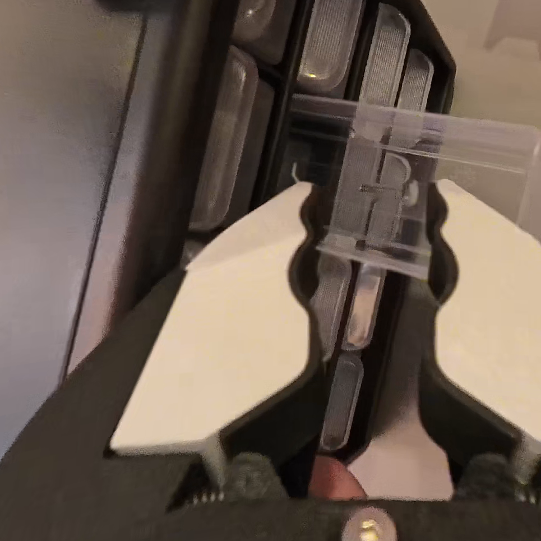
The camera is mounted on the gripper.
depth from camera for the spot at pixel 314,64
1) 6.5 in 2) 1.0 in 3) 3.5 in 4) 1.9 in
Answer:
1)
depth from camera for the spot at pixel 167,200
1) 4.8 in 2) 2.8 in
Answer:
1)
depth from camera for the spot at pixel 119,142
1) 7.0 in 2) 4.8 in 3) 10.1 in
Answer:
2)
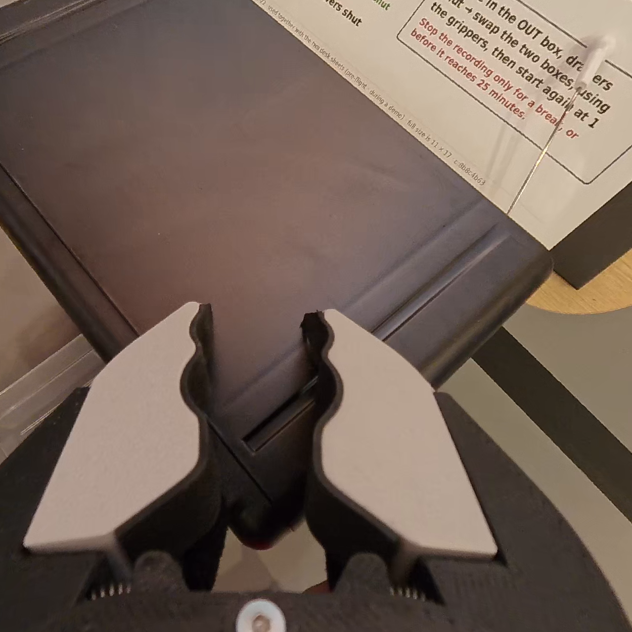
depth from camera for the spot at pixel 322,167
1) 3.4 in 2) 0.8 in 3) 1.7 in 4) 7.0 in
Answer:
4)
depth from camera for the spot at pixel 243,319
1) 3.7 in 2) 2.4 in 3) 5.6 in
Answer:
3)
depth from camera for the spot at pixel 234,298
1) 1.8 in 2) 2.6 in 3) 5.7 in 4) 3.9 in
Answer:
3)
